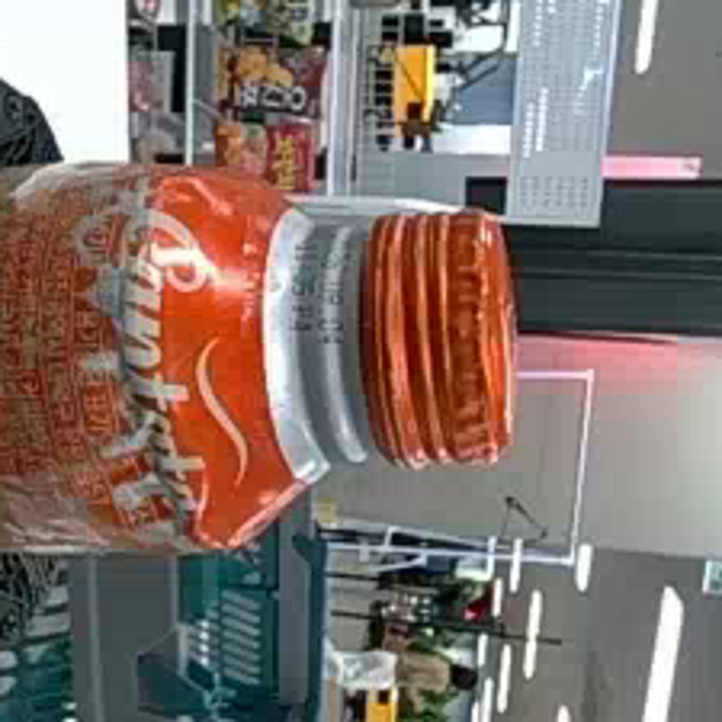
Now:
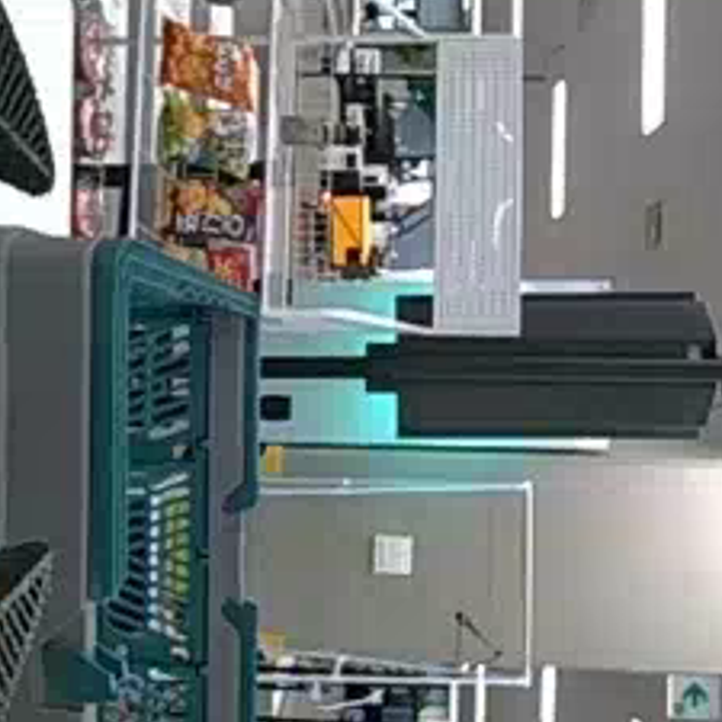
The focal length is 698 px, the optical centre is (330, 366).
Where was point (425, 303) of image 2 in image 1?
[497, 186]
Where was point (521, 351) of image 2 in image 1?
[598, 243]
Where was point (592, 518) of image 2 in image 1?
[651, 408]
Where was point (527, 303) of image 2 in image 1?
[612, 190]
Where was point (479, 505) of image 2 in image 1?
[536, 390]
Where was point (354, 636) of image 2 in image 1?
[406, 512]
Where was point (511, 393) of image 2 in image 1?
[583, 286]
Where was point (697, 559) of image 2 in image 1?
out of view
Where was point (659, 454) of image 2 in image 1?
out of view
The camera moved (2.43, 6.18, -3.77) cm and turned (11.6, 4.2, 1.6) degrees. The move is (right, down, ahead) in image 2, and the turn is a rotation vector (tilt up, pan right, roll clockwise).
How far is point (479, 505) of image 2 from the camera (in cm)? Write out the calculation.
In image 1: (536, 390)
Lens distortion: small
With the camera's turn undone = (536, 390) rotated by (-11.6, -4.2, -1.6) degrees = (489, 527)
Shift in y = 527 − 505 = 22 px
Pixels from centre = 527 − 366 = 161 px
Depth = (focal length × move down − pixels from centre × move ahead) ÷ shift = (698 × 6.18 − 161 × (-3.77)) ÷ 22 = (4313.64 − (-606.97)) ÷ 22 = 4920.61 ÷ 22 = 223.7 cm
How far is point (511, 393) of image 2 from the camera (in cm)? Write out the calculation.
In image 1: (583, 286)
Lens distortion: small
With the camera's turn undone = (583, 286) rotated by (-11.6, -4.2, -1.6) degrees = (525, 422)
Shift in y = 422 − 393 = 29 px
Pixels from centre = 422 − 366 = 56 px
Depth = (focal length × move down − pixels from centre × move ahead) ÷ shift = (698 × 6.18 − 56 × (-3.77)) ÷ 29 = (4313.64 − (-211.12)) ÷ 29 = 4524.76 ÷ 29 = 156.0 cm
